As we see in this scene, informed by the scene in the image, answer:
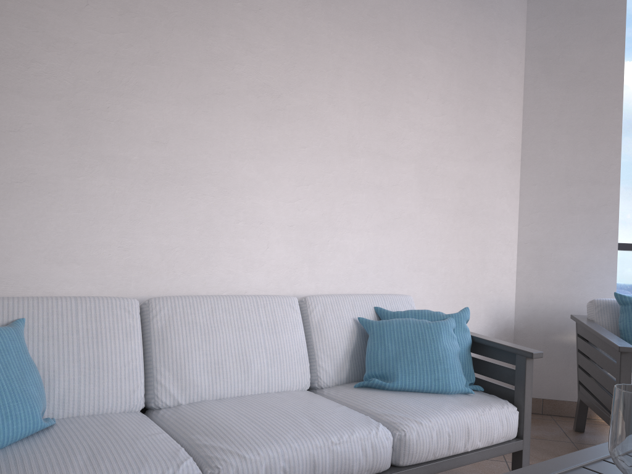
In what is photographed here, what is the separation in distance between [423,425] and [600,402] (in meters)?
1.38

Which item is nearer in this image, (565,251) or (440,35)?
(440,35)

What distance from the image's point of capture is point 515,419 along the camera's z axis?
7.04 feet

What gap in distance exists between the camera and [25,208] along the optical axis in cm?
190

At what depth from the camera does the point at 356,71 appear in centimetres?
272

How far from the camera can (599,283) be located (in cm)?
338

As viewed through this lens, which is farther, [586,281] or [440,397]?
[586,281]

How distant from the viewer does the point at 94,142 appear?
6.66 feet

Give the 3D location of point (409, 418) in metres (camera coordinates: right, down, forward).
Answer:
(0.32, 0.63, 1.90)

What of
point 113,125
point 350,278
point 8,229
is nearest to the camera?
point 8,229

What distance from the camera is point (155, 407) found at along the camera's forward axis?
1.87m

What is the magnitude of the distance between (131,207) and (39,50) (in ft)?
2.06

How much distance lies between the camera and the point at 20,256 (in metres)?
1.89

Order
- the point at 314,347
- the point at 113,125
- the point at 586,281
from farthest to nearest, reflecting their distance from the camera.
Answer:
1. the point at 586,281
2. the point at 314,347
3. the point at 113,125

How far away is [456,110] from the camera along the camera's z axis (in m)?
3.14

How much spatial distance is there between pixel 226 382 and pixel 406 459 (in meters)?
0.68

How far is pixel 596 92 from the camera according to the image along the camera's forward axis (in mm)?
3412

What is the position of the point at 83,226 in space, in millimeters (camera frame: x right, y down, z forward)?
(-855, -40, 2009)

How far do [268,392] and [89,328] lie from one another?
0.69 metres

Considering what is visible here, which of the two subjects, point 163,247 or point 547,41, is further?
point 547,41

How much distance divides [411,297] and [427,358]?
550 mm

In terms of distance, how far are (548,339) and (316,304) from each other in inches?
72.1

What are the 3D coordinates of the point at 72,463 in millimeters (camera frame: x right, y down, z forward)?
(-597, 556, 1342)
